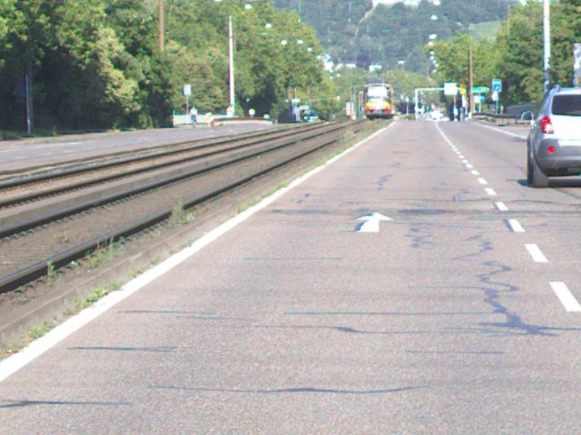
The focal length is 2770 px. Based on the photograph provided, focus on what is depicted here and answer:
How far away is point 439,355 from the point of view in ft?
53.5

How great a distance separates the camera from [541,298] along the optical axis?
2077cm

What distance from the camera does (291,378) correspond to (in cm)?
1499

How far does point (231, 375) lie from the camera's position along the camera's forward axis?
15099mm

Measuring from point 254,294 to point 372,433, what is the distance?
8775mm

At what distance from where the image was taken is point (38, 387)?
1460 cm

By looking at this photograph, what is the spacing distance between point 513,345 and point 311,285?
5.53 metres

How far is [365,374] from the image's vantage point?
1519cm

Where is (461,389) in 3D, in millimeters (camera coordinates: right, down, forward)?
(900, 898, 14534)

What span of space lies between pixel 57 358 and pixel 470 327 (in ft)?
11.2

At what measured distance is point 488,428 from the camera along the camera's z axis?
1269 centimetres

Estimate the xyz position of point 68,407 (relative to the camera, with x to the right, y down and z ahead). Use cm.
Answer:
(-107, 90, 1341)

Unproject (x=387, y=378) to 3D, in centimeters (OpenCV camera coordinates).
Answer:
(53, 87, 1504)

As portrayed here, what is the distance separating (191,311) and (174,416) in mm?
6438

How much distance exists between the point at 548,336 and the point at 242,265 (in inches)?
300

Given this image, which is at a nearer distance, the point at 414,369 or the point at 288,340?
the point at 414,369

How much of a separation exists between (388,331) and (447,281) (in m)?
4.82

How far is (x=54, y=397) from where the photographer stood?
46.3 ft

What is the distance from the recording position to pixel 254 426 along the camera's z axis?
12.8 m
